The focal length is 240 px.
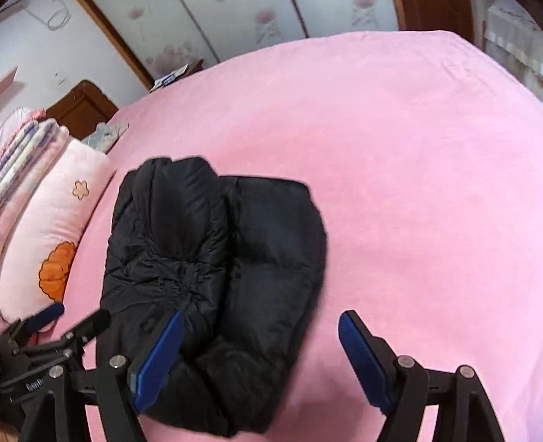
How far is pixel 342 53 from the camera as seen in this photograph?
588mm

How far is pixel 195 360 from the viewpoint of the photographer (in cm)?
19.6

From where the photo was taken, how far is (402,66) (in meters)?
0.455

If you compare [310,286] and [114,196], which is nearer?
[310,286]

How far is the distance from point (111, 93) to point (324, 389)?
2.262 metres

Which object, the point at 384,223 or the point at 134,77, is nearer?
the point at 384,223

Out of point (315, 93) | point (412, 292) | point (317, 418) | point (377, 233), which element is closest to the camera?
point (317, 418)

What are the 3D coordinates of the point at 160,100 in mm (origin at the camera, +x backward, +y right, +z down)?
(-911, -498, -569)

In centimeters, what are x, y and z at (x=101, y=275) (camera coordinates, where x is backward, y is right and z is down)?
(-41.0, -36.8, 10.8)

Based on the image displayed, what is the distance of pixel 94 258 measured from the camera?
45.4 centimetres

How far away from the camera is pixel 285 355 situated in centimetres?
18.3

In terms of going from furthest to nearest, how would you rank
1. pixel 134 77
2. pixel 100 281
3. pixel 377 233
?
pixel 134 77
pixel 100 281
pixel 377 233

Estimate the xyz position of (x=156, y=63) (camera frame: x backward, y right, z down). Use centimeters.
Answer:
(-155.6, -96.5, -140.1)

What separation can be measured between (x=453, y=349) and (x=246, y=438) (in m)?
0.247

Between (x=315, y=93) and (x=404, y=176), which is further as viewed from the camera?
(x=315, y=93)

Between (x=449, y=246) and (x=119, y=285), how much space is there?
0.418 meters

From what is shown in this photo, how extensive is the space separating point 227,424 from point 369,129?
454mm

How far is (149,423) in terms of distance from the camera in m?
0.214

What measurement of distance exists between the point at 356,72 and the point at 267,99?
0.788 feet

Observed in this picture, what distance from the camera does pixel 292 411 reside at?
19.0 centimetres

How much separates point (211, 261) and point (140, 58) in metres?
2.215

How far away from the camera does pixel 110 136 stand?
3.031 ft

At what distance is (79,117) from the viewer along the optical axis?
105.6cm
